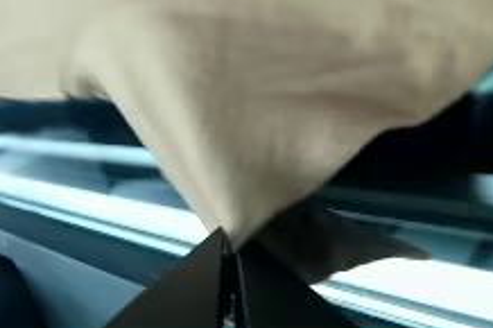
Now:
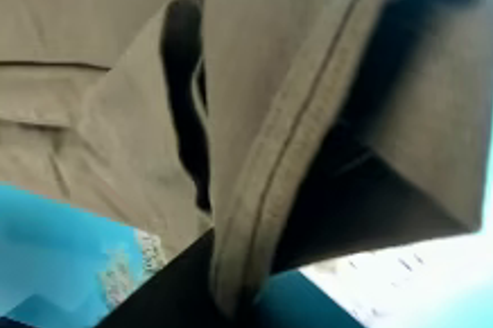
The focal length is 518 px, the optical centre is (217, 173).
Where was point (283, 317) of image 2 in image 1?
on the gripper
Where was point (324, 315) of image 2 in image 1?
on the gripper
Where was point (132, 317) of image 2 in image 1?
on the gripper
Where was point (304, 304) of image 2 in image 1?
on the gripper
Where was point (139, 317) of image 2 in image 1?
on the gripper
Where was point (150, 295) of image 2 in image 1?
on the gripper
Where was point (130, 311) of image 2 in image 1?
on the gripper
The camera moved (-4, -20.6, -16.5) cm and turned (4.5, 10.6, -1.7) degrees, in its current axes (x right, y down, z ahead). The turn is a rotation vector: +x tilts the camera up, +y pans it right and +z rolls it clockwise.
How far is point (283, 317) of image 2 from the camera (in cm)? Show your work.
Match in image 1: it moves with the camera, so can't triangulate
Depth: about 10.1 cm
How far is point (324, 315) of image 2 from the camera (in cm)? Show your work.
Match in image 1: it moves with the camera, so can't triangulate
Depth: about 10.4 cm
